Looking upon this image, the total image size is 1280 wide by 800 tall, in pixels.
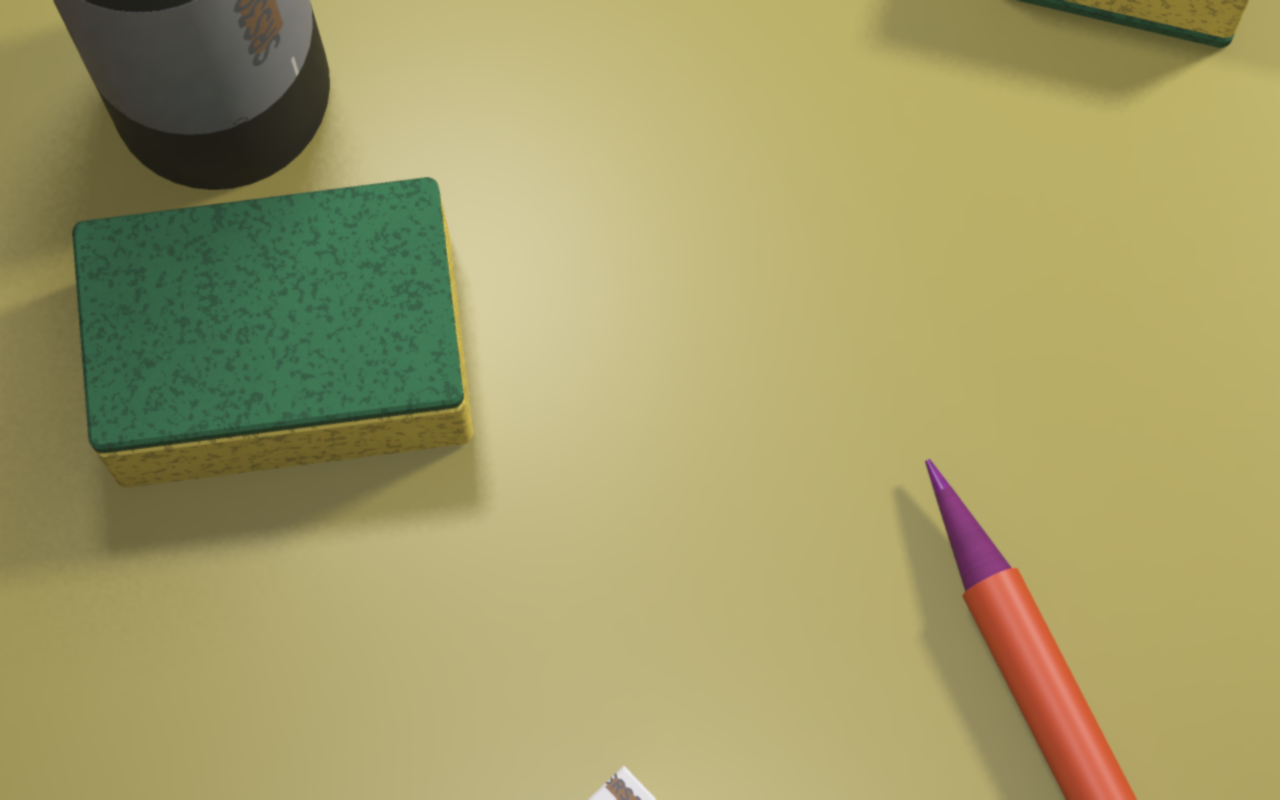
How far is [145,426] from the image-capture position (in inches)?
29.11

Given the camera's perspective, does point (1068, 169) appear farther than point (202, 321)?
Yes

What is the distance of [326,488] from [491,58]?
0.418ft

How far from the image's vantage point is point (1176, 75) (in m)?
0.805

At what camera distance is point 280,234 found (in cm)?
75.4

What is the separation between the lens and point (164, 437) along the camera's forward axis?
2.424ft

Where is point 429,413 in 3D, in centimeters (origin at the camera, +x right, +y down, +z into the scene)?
(-5.3, 0.3, 74.7)

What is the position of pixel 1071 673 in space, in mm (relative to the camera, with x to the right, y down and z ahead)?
(108, 68, 747)

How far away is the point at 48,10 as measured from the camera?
0.816 metres

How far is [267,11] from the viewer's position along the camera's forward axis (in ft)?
2.368

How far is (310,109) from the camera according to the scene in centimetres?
79.0

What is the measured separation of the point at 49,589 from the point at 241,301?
0.092 metres

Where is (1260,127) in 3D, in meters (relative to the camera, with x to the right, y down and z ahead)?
(0.166, -0.073, 0.800)

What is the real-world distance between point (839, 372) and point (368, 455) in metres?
0.125

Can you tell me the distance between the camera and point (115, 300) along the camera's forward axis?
2.458 feet

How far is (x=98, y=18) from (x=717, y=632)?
0.716ft

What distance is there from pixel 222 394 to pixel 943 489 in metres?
0.184

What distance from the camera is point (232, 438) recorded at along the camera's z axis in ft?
2.448

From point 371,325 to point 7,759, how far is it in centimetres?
14.4
